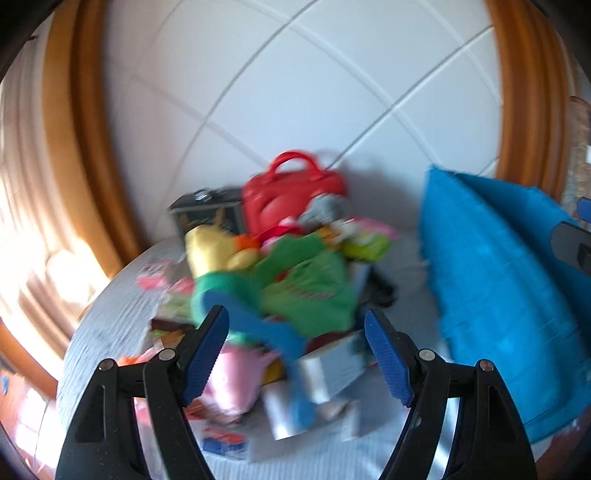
Query: What's the distance to the point at (454, 104) from the camera position? No need to be exact. Tell me briefly.
Result: Maybe 472 mm.
Query: What's the distance to the point at (202, 281) from the camera position? No need to be exact. Tell me briefly.
Result: Maybe 292 mm.
Query: What's the distance to the point at (126, 249) from the camera position? No need to be exact. Tell me briefly.
Result: Maybe 752 mm.
Query: What's the distance to the point at (381, 266) from the camera position? No need to be exact. Tell me briefly.
Result: Maybe 576 mm.
